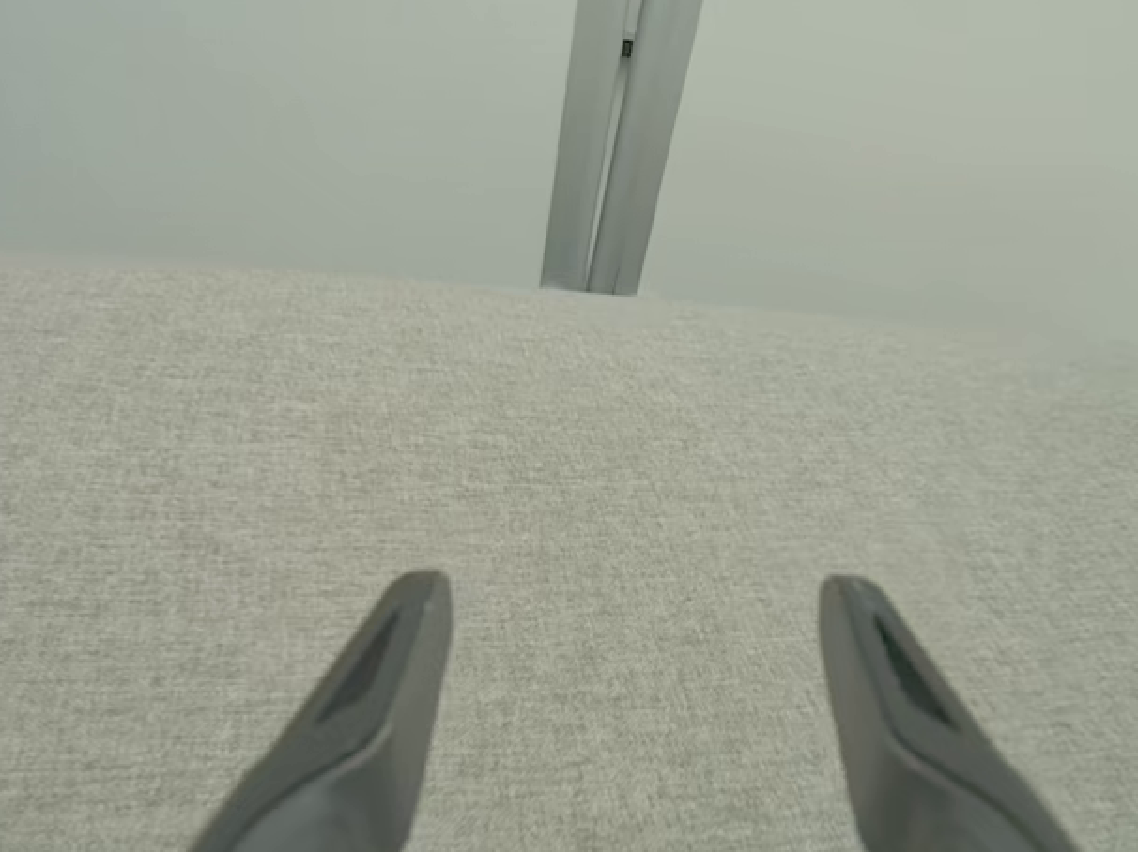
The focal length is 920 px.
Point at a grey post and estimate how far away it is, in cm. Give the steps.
Pixel: (626, 96)
Opposite edges: (566, 88), (679, 104)
Apparent size = sqrt((679 - 566)^2 + (104 - 88)^2) = 114 px
Real size ≈ 7.6 cm
Depth = focal length * real size / apparent size = 920 * 7.6 / 114 = 61.3 cm
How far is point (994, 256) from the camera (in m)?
0.723
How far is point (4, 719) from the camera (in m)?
0.156
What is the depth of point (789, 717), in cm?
18.8
